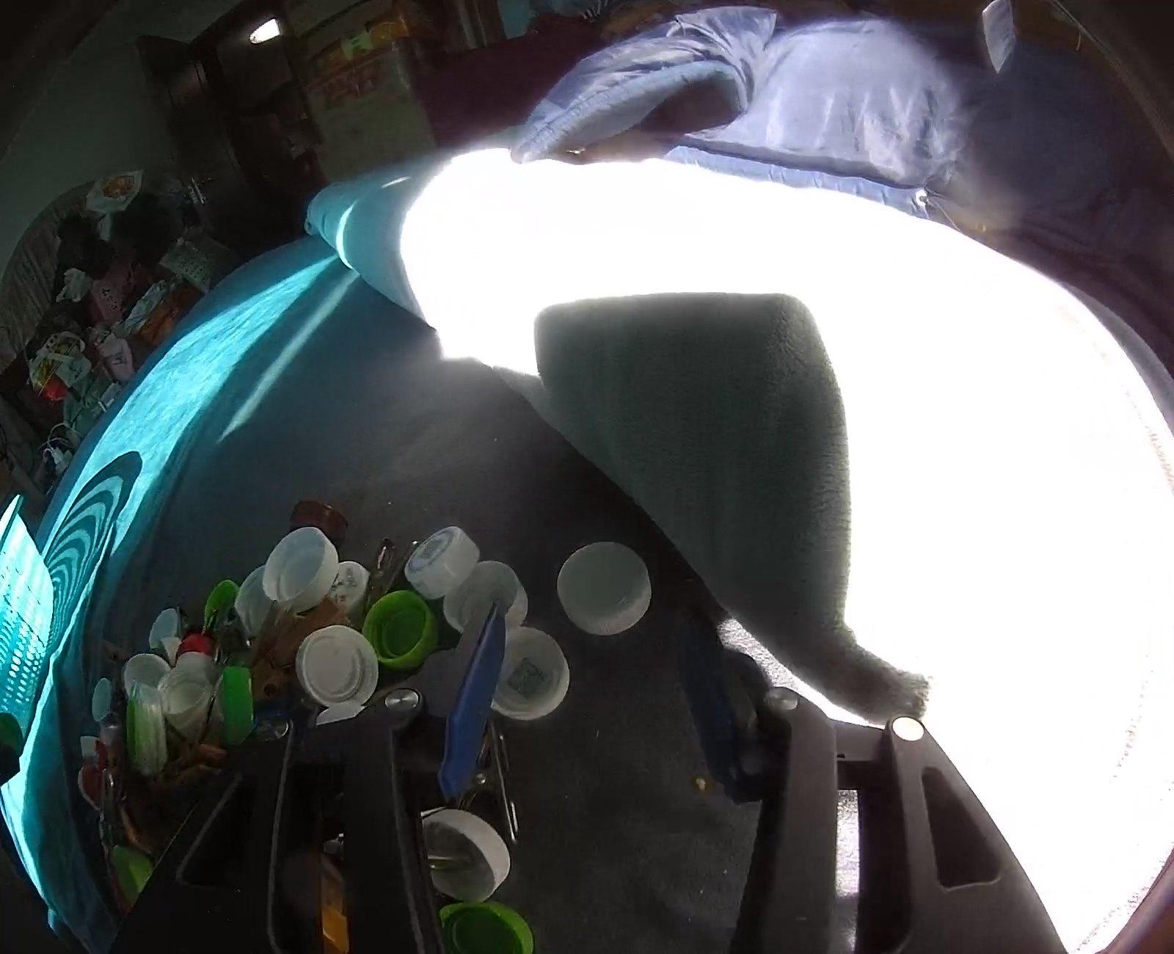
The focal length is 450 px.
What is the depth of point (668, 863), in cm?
9.7
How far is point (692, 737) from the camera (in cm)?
12.2
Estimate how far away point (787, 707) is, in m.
0.072
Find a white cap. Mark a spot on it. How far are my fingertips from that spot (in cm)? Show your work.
Where the fingertips would meet: pixel (589, 621), depth: about 12.9 cm
White cap: pixel (605, 588), depth: about 15.4 cm
Forward = object depth - fingertip depth = 15.4 - 12.9 = 2.5 cm
Right of the fingertips: about 0.6 cm
Down from the fingertips: about -0.5 cm
Distance = sqrt(forward^2 + right^2 + down^2) = sqrt(2.5^2 + 0.6^2 + (-0.5)^2) = 2.6 cm
